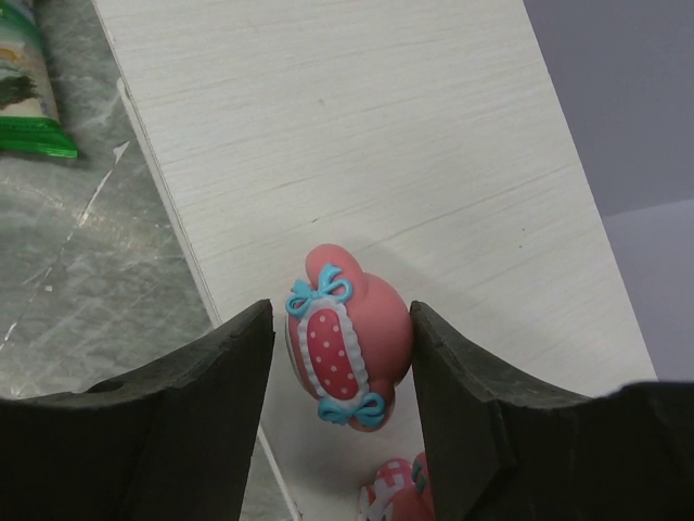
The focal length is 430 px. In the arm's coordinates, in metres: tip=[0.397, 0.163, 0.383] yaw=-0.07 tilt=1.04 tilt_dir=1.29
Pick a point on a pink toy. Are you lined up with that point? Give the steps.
Pink toy: at (348, 319)
Going straight down, the gripper lands at: (339, 311)
Offset right in the picture ≈ -0.008 m, after correcting for the viewing angle (in raw pixels, the point is right of the landing spot)
Offset up in the picture ≈ -0.003 m
Picture right, in the arm's axes = (cos(yaw), sin(yaw)) = (cos(-0.07), sin(-0.07)) = (0.998, -0.070)
Picture up, in the arm's axes = (-sin(yaw), cos(yaw)) = (0.070, 0.998)
Move = offset right · picture right + offset up · picture up = -0.008 · (0.998, -0.070) + (-0.003) · (0.070, 0.998) = (-0.008, -0.002) m
New position = tip + move = (0.397, 0.163) + (-0.008, -0.002) = (0.389, 0.161) m
Length of the move = √((-0.008)² + (-0.002)²) = 0.008 m
Lined up (within 0.02 m)? 0.008 < 0.02, so yes
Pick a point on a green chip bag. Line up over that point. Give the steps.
Green chip bag: at (29, 127)
Going straight down, the gripper lands at: (339, 311)
Offset right in the picture ≈ -0.211 m
Offset up in the picture ≈ 0.172 m
Picture right, in the arm's axes = (cos(yaw), sin(yaw)) = (cos(-0.07), sin(-0.07)) = (0.998, -0.070)
Picture up, in the arm's axes = (-sin(yaw), cos(yaw)) = (0.070, 0.998)
Move = offset right · picture right + offset up · picture up = -0.211 · (0.998, -0.070) + 0.172 · (0.070, 0.998) = (-0.199, 0.186) m
New position = tip + move = (0.397, 0.163) + (-0.199, 0.186) = (0.198, 0.349) m
Length of the move = √((-0.199)² + 0.186²) = 0.272 m
Lined up before the move (within 0.02 m)? 0.272 ≥ 0.02, so no
